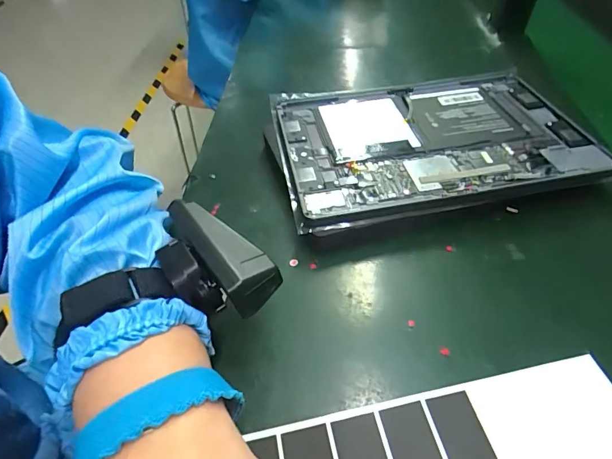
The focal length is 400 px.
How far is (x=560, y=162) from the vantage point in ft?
1.049

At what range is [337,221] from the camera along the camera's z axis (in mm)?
290

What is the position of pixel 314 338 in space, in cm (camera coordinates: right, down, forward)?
(0.6, 6.8, 25.4)

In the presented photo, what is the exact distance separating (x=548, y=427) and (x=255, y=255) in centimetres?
18.0

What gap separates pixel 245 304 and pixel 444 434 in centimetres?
12.6

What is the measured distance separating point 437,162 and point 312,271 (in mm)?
139

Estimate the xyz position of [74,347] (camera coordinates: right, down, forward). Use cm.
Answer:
(-10.3, 5.3, 18.4)

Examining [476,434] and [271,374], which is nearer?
[476,434]

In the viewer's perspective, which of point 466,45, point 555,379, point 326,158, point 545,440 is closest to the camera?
point 545,440

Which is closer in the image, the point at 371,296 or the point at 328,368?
the point at 328,368

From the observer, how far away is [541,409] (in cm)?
21.6

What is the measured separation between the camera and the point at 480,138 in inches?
13.71

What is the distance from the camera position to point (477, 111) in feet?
1.235

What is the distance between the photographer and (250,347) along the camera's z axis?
0.249 m

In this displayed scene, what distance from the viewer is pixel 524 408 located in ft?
0.711

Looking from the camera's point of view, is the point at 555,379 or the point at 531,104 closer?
the point at 555,379

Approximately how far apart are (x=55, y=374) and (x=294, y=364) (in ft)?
0.396

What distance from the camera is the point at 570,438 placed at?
20.5 centimetres

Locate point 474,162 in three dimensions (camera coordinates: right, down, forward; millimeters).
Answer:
(138, -55, 326)

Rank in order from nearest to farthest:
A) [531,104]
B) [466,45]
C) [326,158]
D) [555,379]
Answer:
[555,379], [326,158], [531,104], [466,45]

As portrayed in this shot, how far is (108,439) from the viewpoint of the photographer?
0.494 ft

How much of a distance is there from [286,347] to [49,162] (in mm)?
176

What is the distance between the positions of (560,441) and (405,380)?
3.23 inches
